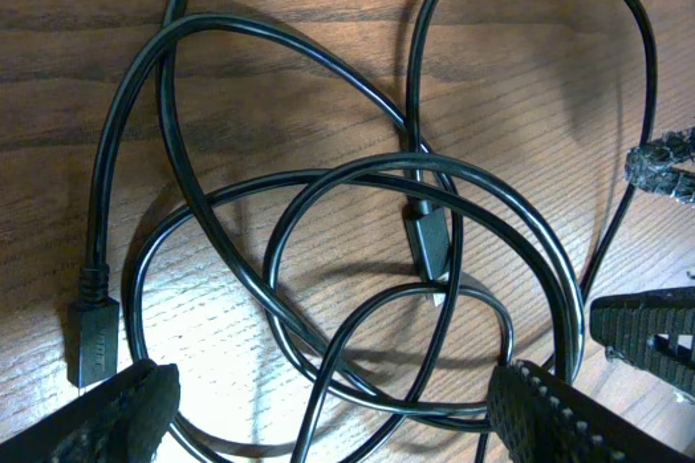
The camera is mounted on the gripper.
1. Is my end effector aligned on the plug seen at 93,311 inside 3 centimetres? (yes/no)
No.
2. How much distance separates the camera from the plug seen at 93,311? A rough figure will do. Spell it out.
Eleven centimetres.
